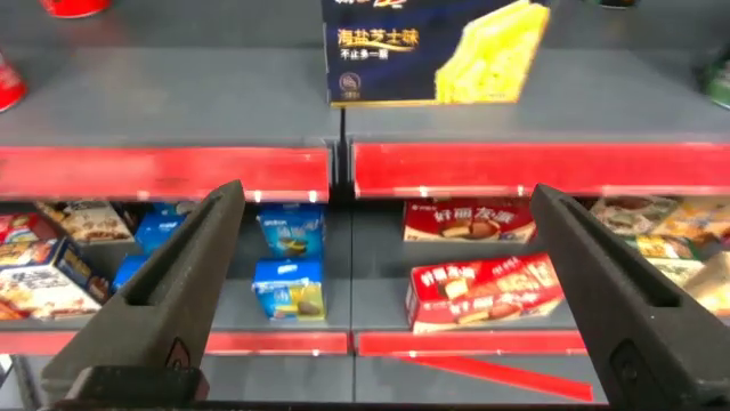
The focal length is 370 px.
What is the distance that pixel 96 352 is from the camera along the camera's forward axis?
65 millimetres

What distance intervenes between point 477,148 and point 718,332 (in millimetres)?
216

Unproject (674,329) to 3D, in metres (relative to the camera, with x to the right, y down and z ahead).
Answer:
(0.060, 0.024, 0.069)

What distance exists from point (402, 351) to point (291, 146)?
432 mm

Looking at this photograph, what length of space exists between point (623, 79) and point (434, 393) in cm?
75.8

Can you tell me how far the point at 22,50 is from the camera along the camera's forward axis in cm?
37.9

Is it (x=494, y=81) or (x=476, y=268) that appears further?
(x=476, y=268)

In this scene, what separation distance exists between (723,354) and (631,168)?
0.26m

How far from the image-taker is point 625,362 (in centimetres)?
7.7

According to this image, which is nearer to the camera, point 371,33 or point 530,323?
point 371,33

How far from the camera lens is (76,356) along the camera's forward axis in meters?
0.06

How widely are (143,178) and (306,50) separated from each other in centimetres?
21.5

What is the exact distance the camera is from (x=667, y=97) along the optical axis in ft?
1.00

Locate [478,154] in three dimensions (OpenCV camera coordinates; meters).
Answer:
(0.087, -0.037, 0.276)

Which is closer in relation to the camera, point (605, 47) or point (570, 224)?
point (570, 224)

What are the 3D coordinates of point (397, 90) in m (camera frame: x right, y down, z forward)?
(0.028, -0.089, 0.292)

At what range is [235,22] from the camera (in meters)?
0.44

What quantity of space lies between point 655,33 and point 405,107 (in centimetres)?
28.3

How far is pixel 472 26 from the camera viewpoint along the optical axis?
0.26 meters

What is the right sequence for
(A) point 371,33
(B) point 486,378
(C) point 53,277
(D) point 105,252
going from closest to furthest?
1. (A) point 371,33
2. (C) point 53,277
3. (D) point 105,252
4. (B) point 486,378

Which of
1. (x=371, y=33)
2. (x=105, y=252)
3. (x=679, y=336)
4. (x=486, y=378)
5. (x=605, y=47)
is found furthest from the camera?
(x=486, y=378)

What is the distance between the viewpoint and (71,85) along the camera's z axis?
34.9 cm

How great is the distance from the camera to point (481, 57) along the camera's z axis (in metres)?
0.27
